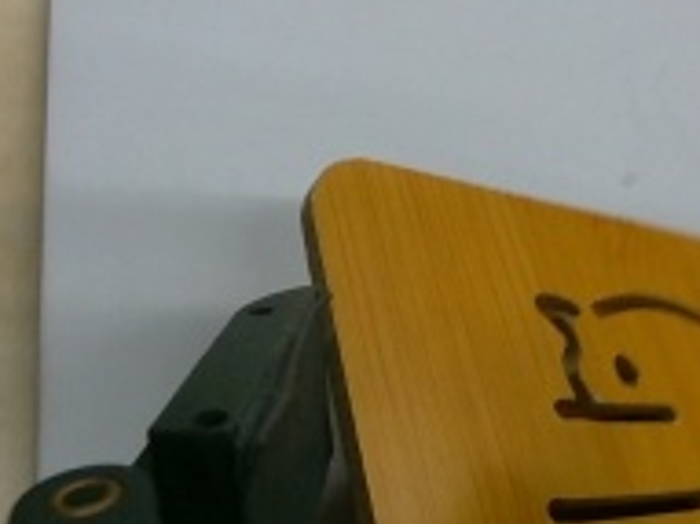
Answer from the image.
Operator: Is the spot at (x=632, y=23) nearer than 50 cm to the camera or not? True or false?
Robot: true
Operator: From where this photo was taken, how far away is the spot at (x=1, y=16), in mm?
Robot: 194 mm
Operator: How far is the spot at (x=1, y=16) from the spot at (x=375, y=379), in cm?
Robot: 14.4 cm
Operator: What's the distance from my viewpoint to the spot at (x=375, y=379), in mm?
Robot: 98 mm
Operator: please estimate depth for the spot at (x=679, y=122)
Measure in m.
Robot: 0.230 m
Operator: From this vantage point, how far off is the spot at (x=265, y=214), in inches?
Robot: 6.3 in
